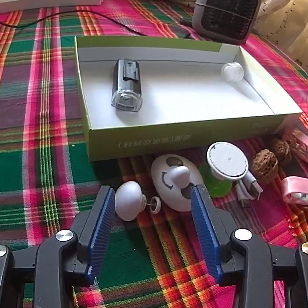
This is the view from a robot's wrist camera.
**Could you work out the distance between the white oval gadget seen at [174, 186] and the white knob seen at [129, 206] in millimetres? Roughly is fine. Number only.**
34

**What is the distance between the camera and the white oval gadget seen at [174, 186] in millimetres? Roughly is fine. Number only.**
150

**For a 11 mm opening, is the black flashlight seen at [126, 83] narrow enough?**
No.

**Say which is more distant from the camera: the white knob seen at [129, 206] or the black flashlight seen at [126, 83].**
black flashlight

